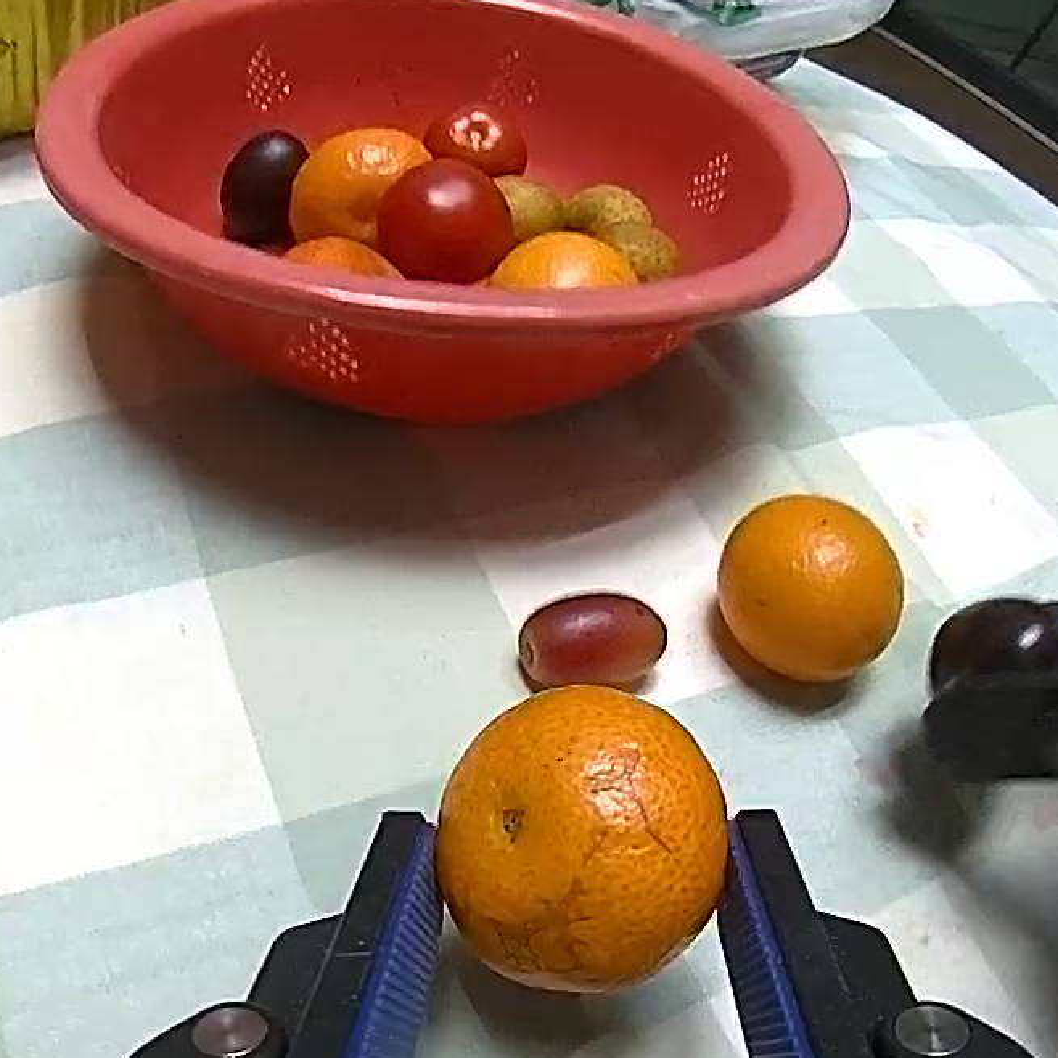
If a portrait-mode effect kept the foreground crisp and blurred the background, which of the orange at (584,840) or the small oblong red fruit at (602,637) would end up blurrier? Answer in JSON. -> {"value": "the small oblong red fruit"}
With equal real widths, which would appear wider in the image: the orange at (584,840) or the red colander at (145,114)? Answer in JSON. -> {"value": "the orange"}
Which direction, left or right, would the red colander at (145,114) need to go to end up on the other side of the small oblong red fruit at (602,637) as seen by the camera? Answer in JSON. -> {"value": "right"}
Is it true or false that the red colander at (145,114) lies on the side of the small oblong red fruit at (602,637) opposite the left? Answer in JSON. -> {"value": "false"}
